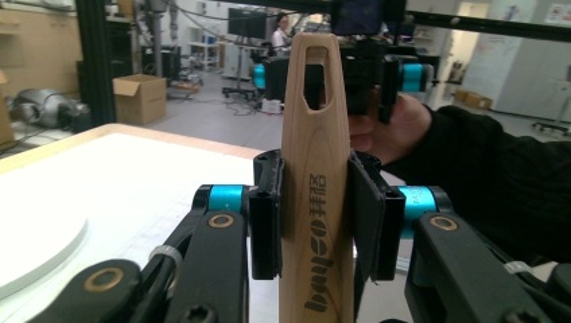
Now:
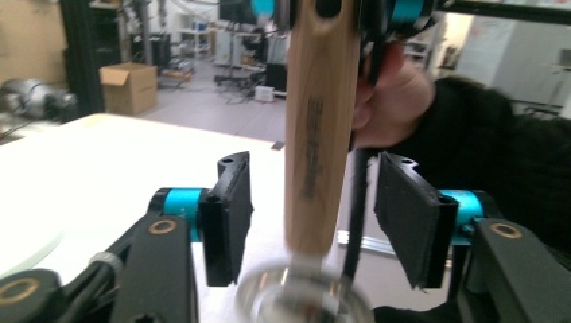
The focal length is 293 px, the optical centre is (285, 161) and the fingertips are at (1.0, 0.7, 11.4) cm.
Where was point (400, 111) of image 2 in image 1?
[402, 136]
